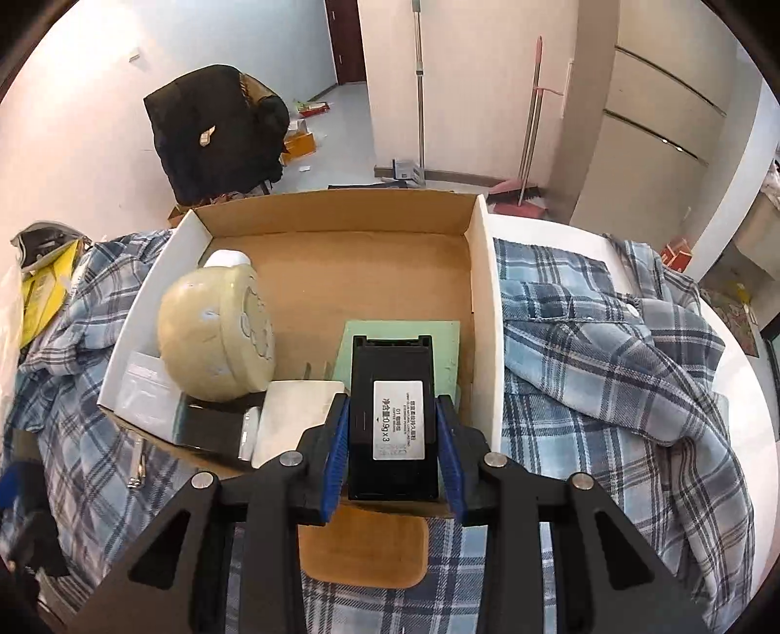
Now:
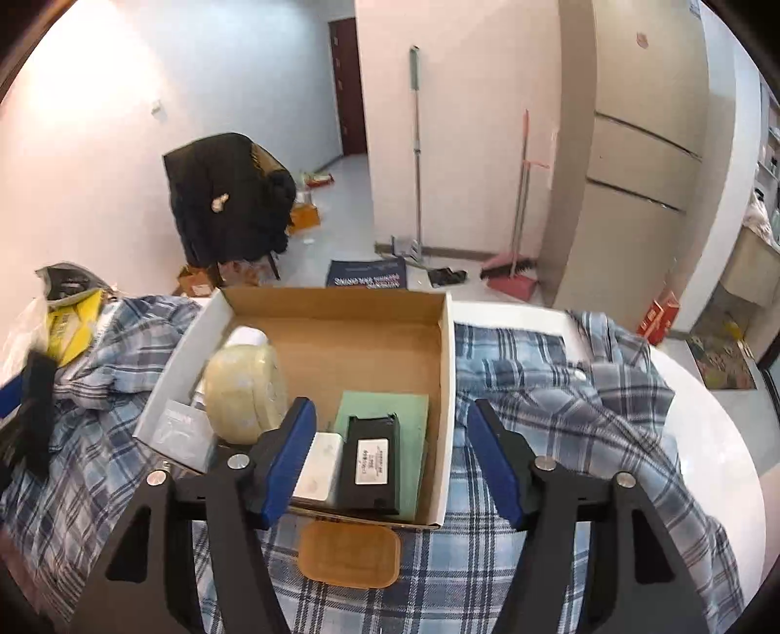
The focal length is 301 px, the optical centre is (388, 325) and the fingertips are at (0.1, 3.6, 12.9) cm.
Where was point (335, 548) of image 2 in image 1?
[343, 542]
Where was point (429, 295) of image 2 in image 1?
[456, 195]
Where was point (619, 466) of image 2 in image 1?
[682, 429]
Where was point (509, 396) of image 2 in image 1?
[558, 329]
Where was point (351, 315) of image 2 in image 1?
[355, 226]
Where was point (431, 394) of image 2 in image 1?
[462, 322]
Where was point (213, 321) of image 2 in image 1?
[185, 247]
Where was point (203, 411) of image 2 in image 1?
[163, 361]
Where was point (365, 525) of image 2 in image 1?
[381, 512]
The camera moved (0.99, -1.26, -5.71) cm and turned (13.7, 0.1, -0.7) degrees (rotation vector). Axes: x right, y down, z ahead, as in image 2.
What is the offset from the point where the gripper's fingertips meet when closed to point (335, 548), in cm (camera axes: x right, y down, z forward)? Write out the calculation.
In image 1: (343, 542)
Lens distortion: too large to triangulate
Depth by eye ~ 14.1 cm
Right of the camera ~ -3.1 cm
Down from the camera ~ 13.3 cm
From the fingertips = (right, down, depth) - fingertips = (-3.1, 13.3, 14.1) - (0.1, 3.6, 12.9) = (-3.2, 9.7, 1.2) cm
Is that point where the fingertips would close? no
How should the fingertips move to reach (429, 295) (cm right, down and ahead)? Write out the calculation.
In image 1: (456, 195)
Lens distortion: too large to triangulate
Depth by eye ~ 25.2 cm
Right of the camera = (x - centre x) * depth / focal length = (429 - 388) * 25.2 / 301 = 3.4 cm
Down from the camera = (y - centre y) * depth / focal length = (295 - 325) * 25.2 / 301 = -2.5 cm
From the fingertips = (right, down, depth) - fingertips = (3.4, -2.5, 25.2) - (0.1, 3.6, 12.9) = (3.3, -6.1, 12.3) cm
Is that point where the fingertips would close? no
